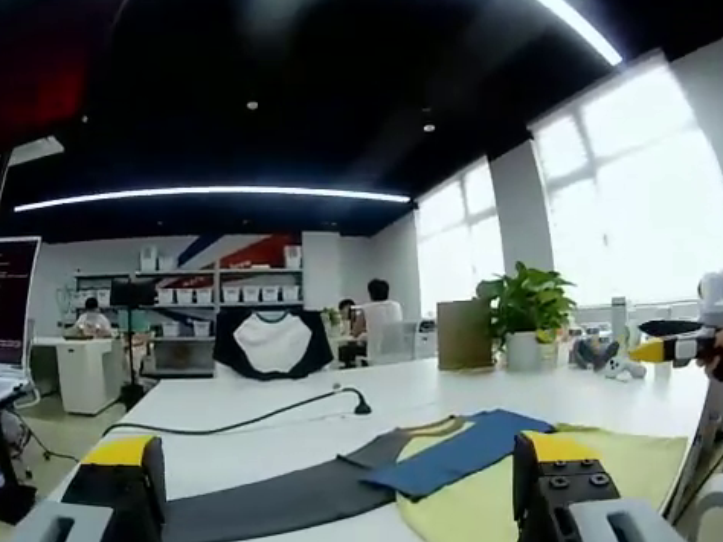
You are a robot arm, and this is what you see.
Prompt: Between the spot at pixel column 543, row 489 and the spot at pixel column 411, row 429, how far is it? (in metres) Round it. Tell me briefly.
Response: It's about 0.5 m.

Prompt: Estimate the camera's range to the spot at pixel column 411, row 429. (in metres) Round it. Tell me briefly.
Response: Maybe 0.5 m.

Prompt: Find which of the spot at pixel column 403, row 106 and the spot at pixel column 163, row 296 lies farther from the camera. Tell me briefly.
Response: The spot at pixel column 163, row 296 is the farther one.

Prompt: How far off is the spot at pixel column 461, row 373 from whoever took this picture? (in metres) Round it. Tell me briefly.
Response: The depth is 1.0 m.

